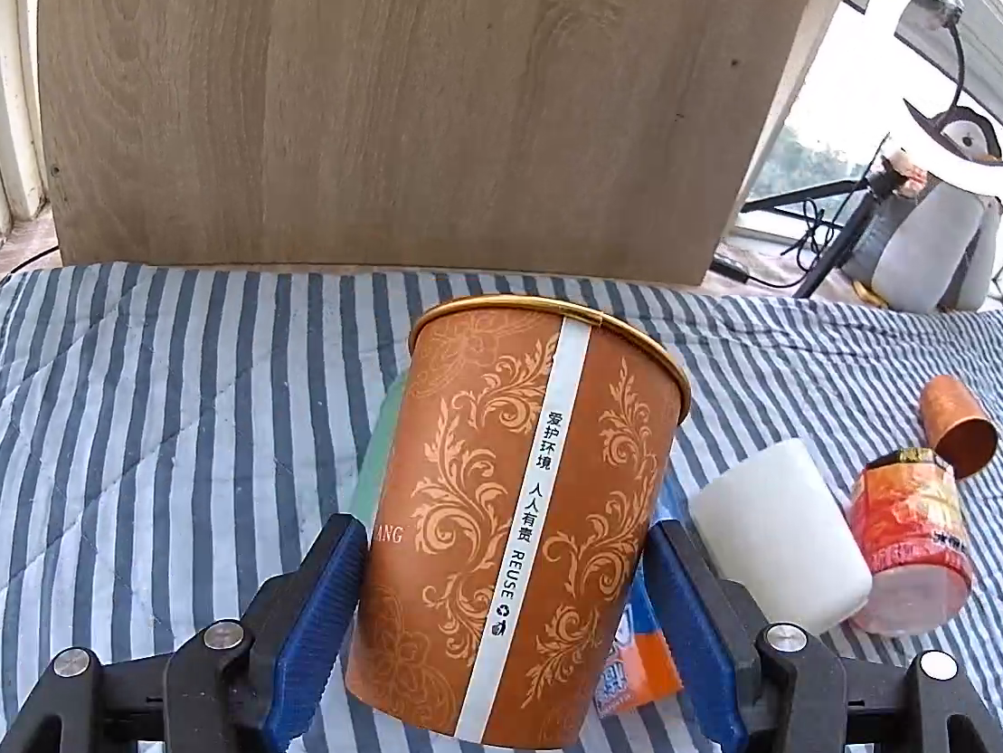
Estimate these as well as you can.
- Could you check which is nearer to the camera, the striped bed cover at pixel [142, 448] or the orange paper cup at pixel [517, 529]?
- The orange paper cup
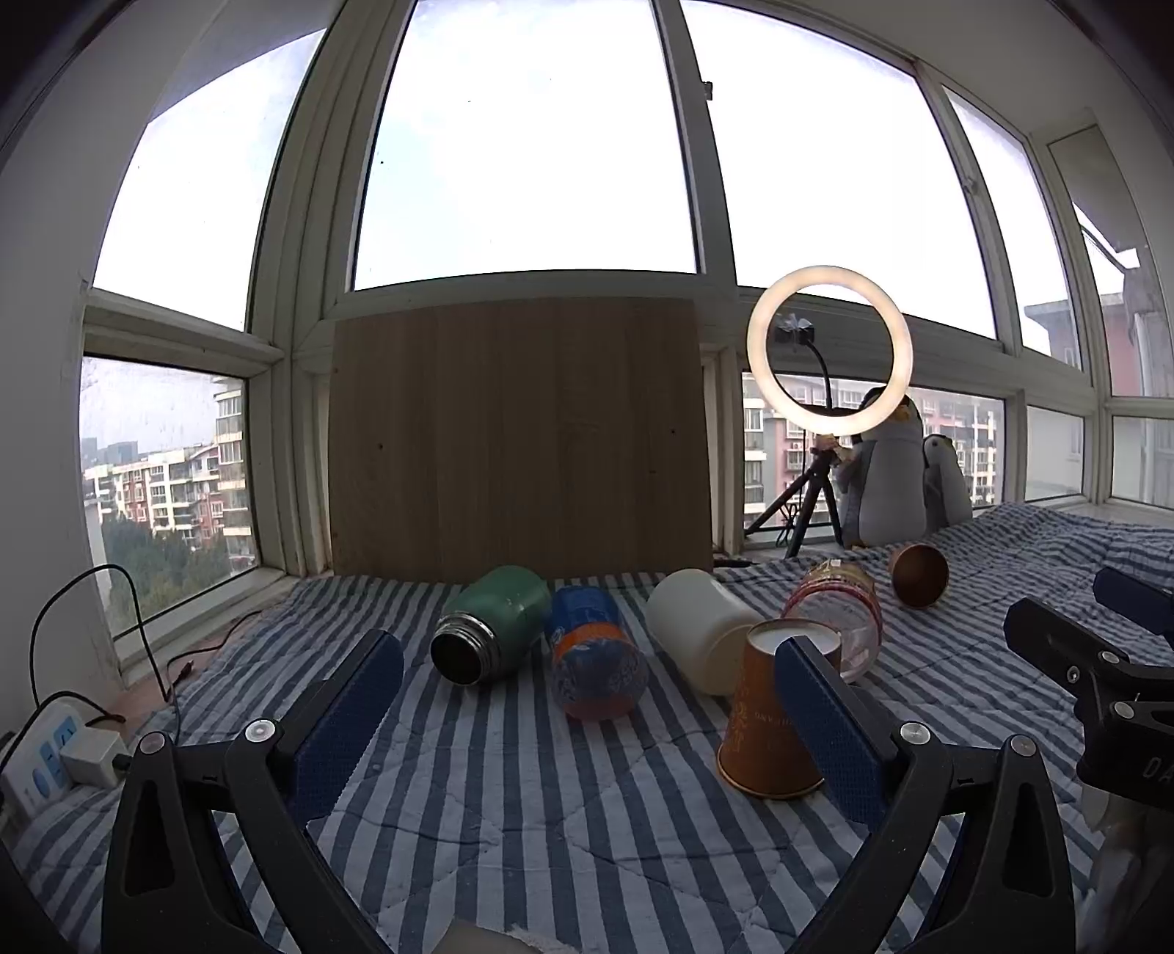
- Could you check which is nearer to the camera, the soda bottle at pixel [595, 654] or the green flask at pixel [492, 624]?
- The soda bottle
